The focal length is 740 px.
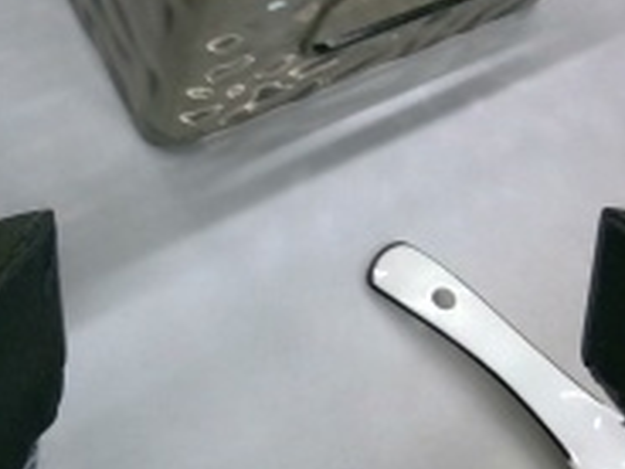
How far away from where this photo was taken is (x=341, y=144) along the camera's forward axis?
0.21m

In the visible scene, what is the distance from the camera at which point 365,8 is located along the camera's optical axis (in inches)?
6.74

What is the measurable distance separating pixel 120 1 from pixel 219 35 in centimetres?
3.6

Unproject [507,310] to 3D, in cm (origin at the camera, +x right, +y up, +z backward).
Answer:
(5.5, -2.2, -21.4)

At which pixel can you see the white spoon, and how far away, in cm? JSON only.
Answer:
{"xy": [541, 389], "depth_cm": 19.9}

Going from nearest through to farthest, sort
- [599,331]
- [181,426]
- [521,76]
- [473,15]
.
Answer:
[599,331] < [181,426] < [473,15] < [521,76]

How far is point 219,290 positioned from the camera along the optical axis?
189mm

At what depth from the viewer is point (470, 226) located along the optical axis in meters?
0.22

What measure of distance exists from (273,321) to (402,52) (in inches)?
3.54

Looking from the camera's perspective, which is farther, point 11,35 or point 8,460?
point 11,35

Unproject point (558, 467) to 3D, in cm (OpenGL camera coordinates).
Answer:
(6.6, -6.2, -20.5)

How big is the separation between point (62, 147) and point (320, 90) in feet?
0.25

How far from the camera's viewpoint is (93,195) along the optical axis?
186 mm

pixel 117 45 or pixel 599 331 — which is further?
pixel 117 45

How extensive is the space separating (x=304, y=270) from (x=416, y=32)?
0.245ft

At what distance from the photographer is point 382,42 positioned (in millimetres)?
200

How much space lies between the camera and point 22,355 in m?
0.08

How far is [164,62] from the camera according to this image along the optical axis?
0.518 ft
